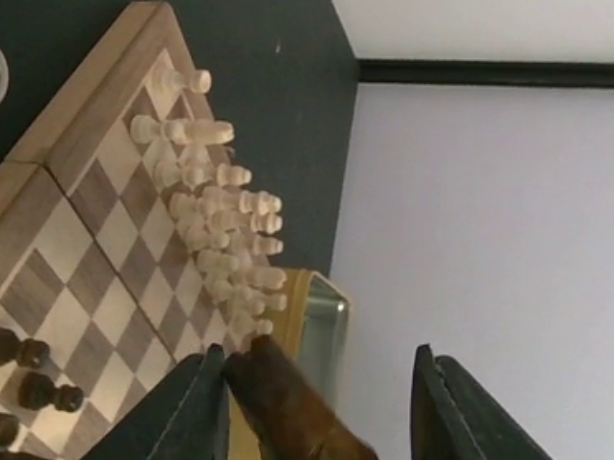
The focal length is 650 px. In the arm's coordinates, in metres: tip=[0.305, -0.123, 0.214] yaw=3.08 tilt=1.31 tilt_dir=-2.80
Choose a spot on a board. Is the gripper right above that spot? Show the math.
Board: at (68, 254)
Spot straight below the gripper: (314, 386)
Gap right in the image ≈ 0.174 m, after correcting for the viewing angle (in raw pixels, the point is left of the landing spot)
Gap up in the image ≈ -0.025 m, after correcting for the viewing angle (in raw pixels, the point is above the landing spot)
Image right, in the arm's axes = (cos(yaw), sin(yaw)) = (cos(3.08), sin(3.08)) = (-0.998, 0.062)
Image up, in the arm's axes = (-sin(yaw), cos(yaw)) = (-0.062, -0.998)
Move = gap right × image right + gap up × image up = 0.174 × (-0.998, 0.062) + (-0.025) × (-0.062, -0.998) = (-0.172, 0.036) m
Goal = tip + move = (0.305, -0.123) + (-0.172, 0.036) = (0.133, -0.087) m
Length of the move = √((-0.172)² + 0.036²) = 0.176 m
Lined up (within 0.02 m)? 0.176 ≥ 0.02, so no
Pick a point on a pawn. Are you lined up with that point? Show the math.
Pawn: at (38, 391)
Spot straight below the gripper: (314, 386)
Gap right in the image ≈ 0.143 m, after correcting for the viewing angle (in raw pixels, the point is left of the landing spot)
Gap up in the image ≈ -0.081 m
Image right, in the arm's axes = (cos(yaw), sin(yaw)) = (cos(3.08), sin(3.08)) = (-0.998, 0.062)
Image up, in the arm's axes = (-sin(yaw), cos(yaw)) = (-0.062, -0.998)
Move = gap right × image right + gap up × image up = 0.143 × (-0.998, 0.062) + (-0.081) × (-0.062, -0.998) = (-0.138, 0.090) m
Goal = tip + move = (0.305, -0.123) + (-0.138, 0.090) = (0.167, -0.033) m
Length of the move = √((-0.138)² + 0.090²) = 0.165 m
Lined up (within 0.02 m)? 0.165 ≥ 0.02, so no
